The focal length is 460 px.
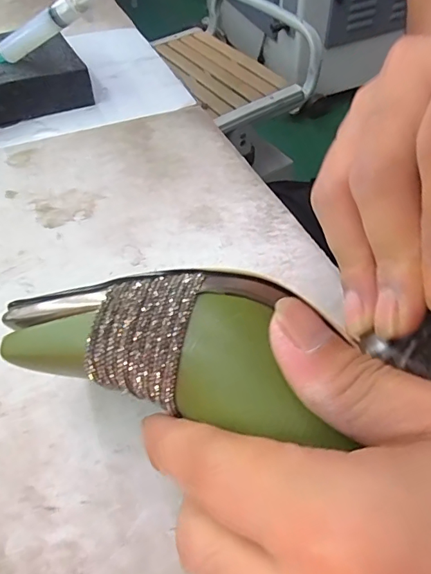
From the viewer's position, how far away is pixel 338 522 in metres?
0.089

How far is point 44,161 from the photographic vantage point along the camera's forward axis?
31.6 cm

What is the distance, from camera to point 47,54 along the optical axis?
349mm

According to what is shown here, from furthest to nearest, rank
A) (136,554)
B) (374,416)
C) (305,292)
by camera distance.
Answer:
(305,292)
(136,554)
(374,416)

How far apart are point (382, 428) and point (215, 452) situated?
4.2 centimetres

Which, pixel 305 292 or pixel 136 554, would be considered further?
pixel 305 292

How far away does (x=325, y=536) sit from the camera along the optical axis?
8.9 centimetres

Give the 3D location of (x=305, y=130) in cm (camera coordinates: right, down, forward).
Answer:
(30.4, -53.9, 152.5)

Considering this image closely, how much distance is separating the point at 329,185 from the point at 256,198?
0.117m

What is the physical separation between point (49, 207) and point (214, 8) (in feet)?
3.144

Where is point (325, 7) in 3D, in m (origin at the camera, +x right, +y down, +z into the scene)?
(0.323, -0.830, 1.298)

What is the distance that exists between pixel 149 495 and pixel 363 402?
107 millimetres

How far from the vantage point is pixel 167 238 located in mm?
266

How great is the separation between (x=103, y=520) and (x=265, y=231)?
0.165 metres

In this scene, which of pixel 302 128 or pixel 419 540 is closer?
pixel 419 540

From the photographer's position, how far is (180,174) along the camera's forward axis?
30.1 centimetres

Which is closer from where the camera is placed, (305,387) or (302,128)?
(305,387)

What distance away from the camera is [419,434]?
0.112 meters

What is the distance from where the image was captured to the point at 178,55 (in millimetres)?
970

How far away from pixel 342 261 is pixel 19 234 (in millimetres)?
196

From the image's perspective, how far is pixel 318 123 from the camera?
1536 millimetres

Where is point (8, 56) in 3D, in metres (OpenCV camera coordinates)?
(-0.159, -0.178, 0.334)

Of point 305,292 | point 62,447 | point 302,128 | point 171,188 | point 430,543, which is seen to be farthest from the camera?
point 302,128
